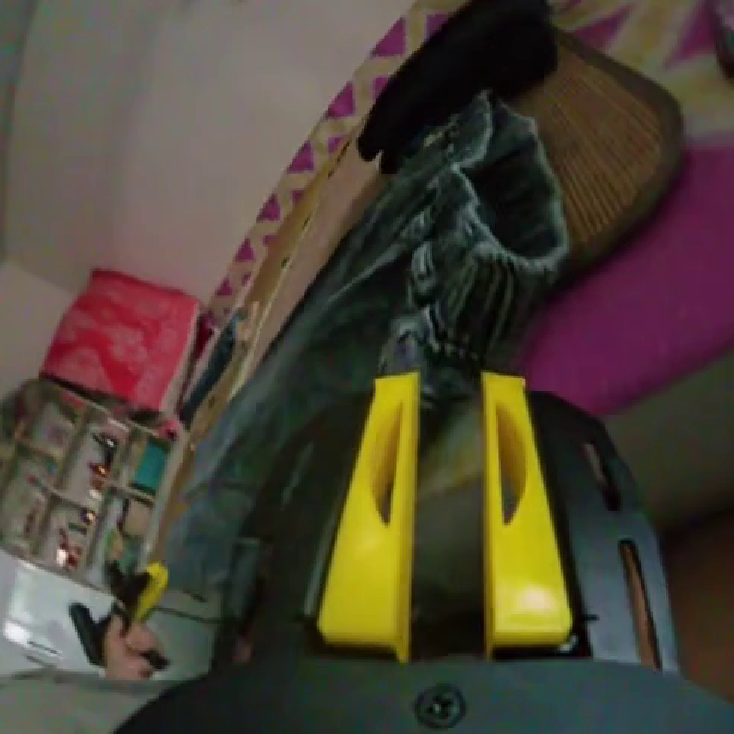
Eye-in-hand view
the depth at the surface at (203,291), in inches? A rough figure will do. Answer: 133 inches.
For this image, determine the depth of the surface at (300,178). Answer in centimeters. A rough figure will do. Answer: 250 centimeters.
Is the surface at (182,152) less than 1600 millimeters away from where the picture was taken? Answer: No.
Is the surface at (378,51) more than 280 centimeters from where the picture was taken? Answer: No.
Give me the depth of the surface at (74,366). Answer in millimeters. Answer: 2924 millimeters.
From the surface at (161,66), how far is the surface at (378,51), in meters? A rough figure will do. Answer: 1.26 meters.
